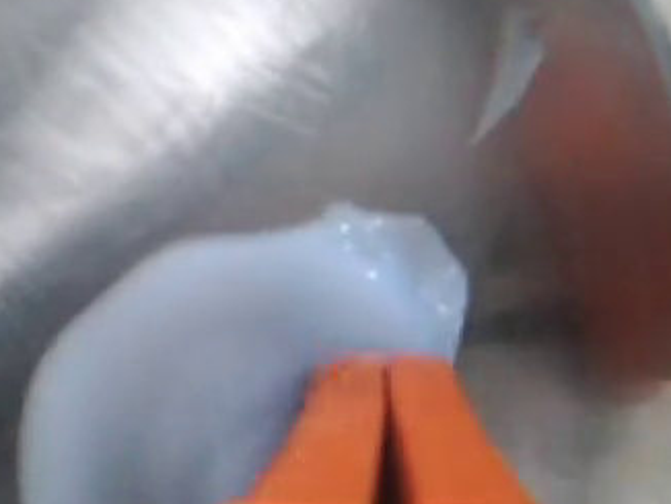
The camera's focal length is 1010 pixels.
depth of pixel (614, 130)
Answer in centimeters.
12.4 centimeters
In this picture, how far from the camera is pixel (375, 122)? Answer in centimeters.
12.0 centimeters
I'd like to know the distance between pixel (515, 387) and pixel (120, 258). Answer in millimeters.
53 millimeters
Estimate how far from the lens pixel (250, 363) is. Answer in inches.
4.7 inches
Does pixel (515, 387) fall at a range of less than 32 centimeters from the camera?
yes
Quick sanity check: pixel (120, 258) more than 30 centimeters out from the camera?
no
